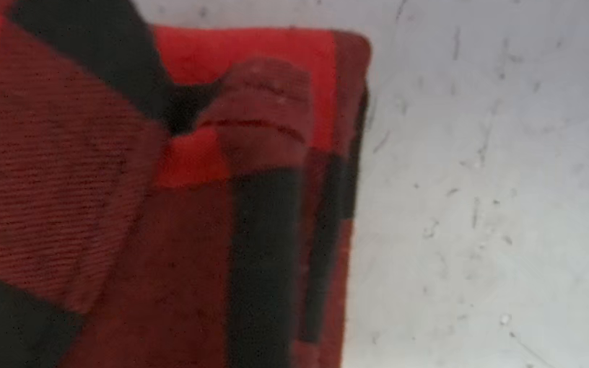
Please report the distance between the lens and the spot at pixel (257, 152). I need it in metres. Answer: 0.091 m
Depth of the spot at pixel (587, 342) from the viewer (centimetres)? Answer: 15.9 cm
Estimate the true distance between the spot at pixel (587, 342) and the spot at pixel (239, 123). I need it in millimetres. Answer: 122 mm
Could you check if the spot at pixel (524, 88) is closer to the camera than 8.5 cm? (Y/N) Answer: N
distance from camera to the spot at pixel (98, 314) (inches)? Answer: 3.2 in
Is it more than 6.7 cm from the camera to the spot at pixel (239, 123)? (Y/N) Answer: Y
